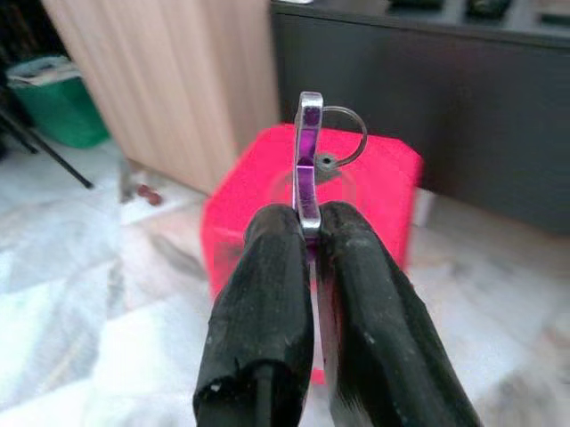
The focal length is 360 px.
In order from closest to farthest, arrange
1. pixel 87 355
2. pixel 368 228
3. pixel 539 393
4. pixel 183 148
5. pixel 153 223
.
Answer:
pixel 368 228, pixel 539 393, pixel 87 355, pixel 183 148, pixel 153 223

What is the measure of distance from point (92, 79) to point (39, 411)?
2.771 feet

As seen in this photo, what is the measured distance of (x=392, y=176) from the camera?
20.61 inches

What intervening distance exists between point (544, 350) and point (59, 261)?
49.58 inches

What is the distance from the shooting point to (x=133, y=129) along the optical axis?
1.08 metres

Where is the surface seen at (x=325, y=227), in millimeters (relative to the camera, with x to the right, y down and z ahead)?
(10, 5, 84)

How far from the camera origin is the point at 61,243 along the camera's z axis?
110.3 cm

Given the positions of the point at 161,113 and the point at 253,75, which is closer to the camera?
the point at 253,75

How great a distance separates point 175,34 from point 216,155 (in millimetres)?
289

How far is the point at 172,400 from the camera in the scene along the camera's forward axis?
0.75 m

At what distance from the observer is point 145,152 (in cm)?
113.8

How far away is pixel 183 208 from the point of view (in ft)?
3.80

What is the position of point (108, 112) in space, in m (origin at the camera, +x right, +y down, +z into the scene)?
(-0.540, -0.290, 1.116)

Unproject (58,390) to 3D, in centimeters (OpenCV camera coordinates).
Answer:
(-49.3, 40.6, 79.2)

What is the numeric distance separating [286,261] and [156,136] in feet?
3.44

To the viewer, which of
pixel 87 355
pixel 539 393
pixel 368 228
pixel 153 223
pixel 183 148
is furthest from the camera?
pixel 153 223

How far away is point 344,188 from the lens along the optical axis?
0.51m

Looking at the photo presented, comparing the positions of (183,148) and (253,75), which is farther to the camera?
(183,148)

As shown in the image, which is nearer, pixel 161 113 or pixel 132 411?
pixel 132 411

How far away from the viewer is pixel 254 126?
0.86 metres

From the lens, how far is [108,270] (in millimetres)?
1010

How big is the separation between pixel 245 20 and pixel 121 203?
2.510 feet

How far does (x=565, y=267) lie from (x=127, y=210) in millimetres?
1252
